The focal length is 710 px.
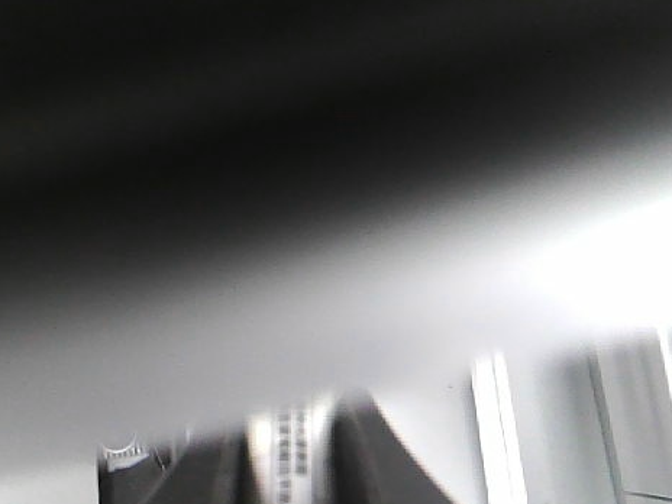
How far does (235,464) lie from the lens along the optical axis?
89 millimetres

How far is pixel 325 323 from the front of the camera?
0.326 ft

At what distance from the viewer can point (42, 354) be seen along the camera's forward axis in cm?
8.8

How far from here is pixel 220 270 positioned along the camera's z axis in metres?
0.071

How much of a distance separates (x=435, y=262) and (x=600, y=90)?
0.133ft

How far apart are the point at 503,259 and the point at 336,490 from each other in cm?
3.7

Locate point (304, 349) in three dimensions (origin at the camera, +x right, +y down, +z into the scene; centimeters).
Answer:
(-0.5, 1.5, 10.6)

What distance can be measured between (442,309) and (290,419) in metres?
0.032

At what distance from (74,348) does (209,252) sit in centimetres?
3.1

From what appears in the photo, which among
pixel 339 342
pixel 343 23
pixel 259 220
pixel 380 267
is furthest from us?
pixel 339 342

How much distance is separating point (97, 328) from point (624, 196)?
0.060m

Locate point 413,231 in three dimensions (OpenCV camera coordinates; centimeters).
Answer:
(0.8, -0.2, 7.4)

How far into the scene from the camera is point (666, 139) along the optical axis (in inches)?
2.39

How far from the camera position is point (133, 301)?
75 millimetres

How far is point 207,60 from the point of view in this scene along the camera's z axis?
0.035 meters

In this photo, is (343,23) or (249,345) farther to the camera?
(249,345)

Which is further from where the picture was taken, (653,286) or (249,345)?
(653,286)

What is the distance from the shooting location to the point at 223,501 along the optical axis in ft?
0.267

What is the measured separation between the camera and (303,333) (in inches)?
3.92

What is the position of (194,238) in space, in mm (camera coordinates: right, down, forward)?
(-12, -1, 61)

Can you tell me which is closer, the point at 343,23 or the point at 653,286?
the point at 343,23

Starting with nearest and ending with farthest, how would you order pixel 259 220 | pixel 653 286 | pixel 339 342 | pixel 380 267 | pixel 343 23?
pixel 343 23, pixel 259 220, pixel 380 267, pixel 339 342, pixel 653 286

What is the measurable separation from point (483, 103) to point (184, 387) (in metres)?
0.067
